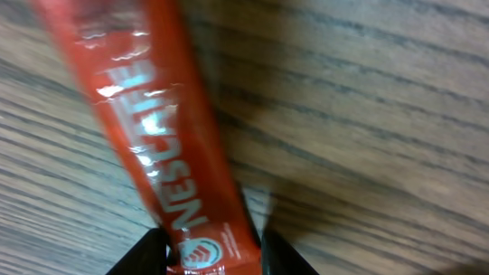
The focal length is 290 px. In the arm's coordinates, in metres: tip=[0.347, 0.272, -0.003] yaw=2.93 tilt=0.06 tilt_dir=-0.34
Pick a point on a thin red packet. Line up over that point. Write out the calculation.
Thin red packet: at (109, 14)
Going straight down, the gripper lands at: (216, 243)
Error right in the image ≈ -0.022 m
Error up in the image ≈ 0.069 m
Image right, in the arm's axes = (cos(yaw), sin(yaw)) = (cos(2.93), sin(2.93)) = (-0.978, 0.210)
Image up, in the arm's axes = (-sin(yaw), cos(yaw)) = (-0.210, -0.978)
Move = error right × image right + error up × image up = -0.022 × (-0.978, 0.210) + 0.069 × (-0.210, -0.978) = (0.007, -0.072) m
New position = tip + move = (0.347, 0.272) + (0.007, -0.072) = (0.354, 0.200) m
Distance to move = √(0.007² + (-0.072)²) = 0.072 m
Lined up to begin with (within 0.02 m)? 0.072 ≥ 0.02, so no
